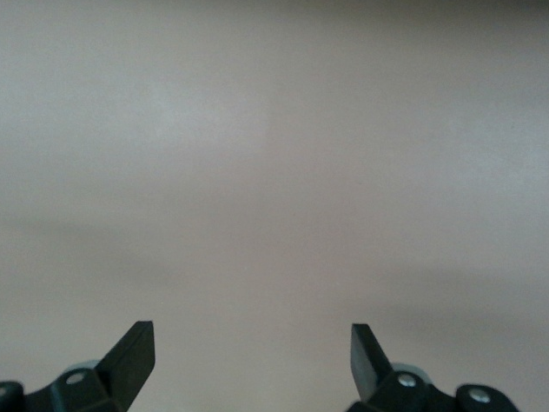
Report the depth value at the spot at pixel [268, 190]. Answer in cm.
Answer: 56.5 centimetres
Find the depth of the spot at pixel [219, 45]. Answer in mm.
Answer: 555 millimetres
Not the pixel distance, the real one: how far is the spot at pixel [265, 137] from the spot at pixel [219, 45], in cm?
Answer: 17.0 centimetres
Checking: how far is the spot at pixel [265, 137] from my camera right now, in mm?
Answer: 558 millimetres
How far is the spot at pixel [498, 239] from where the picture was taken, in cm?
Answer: 52.4 centimetres
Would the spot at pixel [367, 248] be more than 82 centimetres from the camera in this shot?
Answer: no
